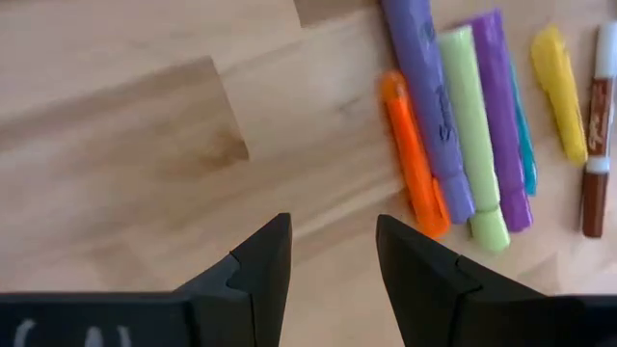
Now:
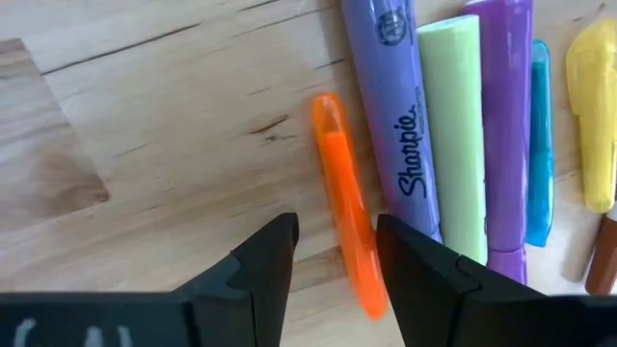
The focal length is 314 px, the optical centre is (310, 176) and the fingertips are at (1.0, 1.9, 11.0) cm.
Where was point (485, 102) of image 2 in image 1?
[483, 83]
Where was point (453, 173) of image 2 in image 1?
[469, 134]
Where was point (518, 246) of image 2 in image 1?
[521, 185]
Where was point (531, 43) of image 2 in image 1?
[506, 43]
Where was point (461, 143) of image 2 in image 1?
[471, 112]
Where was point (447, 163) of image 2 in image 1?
[465, 127]
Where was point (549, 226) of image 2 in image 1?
[536, 181]
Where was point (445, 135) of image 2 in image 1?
[461, 106]
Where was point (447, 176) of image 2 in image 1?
[466, 136]
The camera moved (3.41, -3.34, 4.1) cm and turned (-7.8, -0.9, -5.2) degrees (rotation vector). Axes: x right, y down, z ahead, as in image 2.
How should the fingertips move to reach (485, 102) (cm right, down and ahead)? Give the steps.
Match in image 1: (483, 83)
Lens distortion: small
Corrected for the turn = (483, 83) rotated by (7.8, 0.9, 5.2) degrees = (508, 51)
Parallax in y = 51 - 102 = -51 px
Pixels from centre = 51 - 176 = -125 px
Depth = (focal length * move down - pixels from centre * move ahead) / parallax = (314 * (-3.34) - (-125) * 4.1) / (-51) = (-1048.76 - (-512.5)) / (-51) = -536.26 / (-51) = 10.5 cm
Right of the camera = (x - centre x) * depth / focal length = (485 - 310) * 10.5 / 314 = 5.9 cm
Down from the camera = (y - centre y) * depth / focal length = (102 - 176) * 10.5 / 314 = -2.5 cm
From the fingertips = (right, down, depth) - fingertips = (5.9, -2.5, 10.5) - (1.0, 1.9, 11.0) = (4.9, -4.4, -0.5) cm
Would closing now pinch that exact spot? no
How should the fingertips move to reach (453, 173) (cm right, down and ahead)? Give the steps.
Match in image 1: (469, 134)
Lens distortion: small
Corrected for the turn = (469, 134) rotated by (7.8, 0.9, 5.2) degrees = (485, 104)
Parallax in y = 104 - 173 = -69 px
Pixels from centre = 104 - 176 = -72 px
Depth = (focal length * move down - pixels from centre * move ahead) / parallax = (314 * (-3.34) - (-72) * 4.1) / (-69) = (-1048.76 - (-295.2)) / (-69) = -753.56 / (-69) = 10.9 cm
Right of the camera = (x - centre x) * depth / focal length = (453 - 310) * 10.9 / 314 = 5.0 cm
Down from the camera = (y - centre y) * depth / focal length = (173 - 176) * 10.9 / 314 = -0.1 cm
From the fingertips = (right, down, depth) - fingertips = (5.0, -0.1, 10.9) - (1.0, 1.9, 11.0) = (4.0, -2.0, -0.1) cm
Would closing now pinch that exact spot? no
